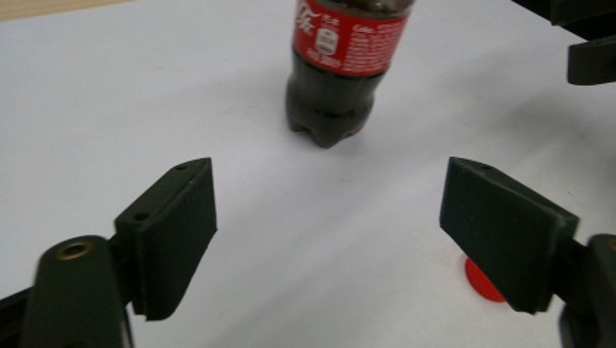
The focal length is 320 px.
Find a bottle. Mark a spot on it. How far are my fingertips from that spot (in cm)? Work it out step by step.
Where the fingertips would meet: pixel (335, 195), depth ≈ 11.4 cm
Bottle: pixel (347, 34), depth ≈ 15.6 cm
Ahead = object depth − fingertip depth = 15.6 − 11.4 = 4.2 cm
Right of the fingertips ≈ 1.0 cm
Down from the fingertips ≈ -7.7 cm
Distance = √(ahead² + right² + down²) = √(4.2² + 1.0² + (-7.7)²) = 8.8 cm
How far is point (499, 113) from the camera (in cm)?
28.2
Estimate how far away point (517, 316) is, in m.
0.176
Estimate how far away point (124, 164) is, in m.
0.193
